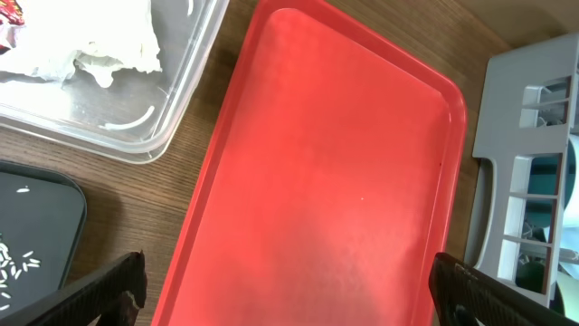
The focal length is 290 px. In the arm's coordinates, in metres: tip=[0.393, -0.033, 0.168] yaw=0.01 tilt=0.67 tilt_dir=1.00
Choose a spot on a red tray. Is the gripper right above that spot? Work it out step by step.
Red tray: at (312, 238)
Spot straight below the gripper: (208, 217)
Offset right in the image ≈ 0.104 m
Offset up in the image ≈ -0.025 m
Image right, in the arm's axes = (cos(yaw), sin(yaw)) = (cos(0.01), sin(0.01)) = (1.000, 0.010)
Image up, in the arm's axes = (-sin(yaw), cos(yaw)) = (-0.010, 1.000)
Move = offset right × image right + offset up × image up = 0.104 × (1.000, 0.010) + (-0.025) × (-0.010, 1.000) = (0.104, -0.024) m
Goal = tip + move = (0.393, -0.033) + (0.104, -0.024) = (0.497, -0.057) m
Length of the move = √(0.104² + (-0.024)²) = 0.107 m
Lined up (within 0.02 m)? 0.107 ≥ 0.02, so no
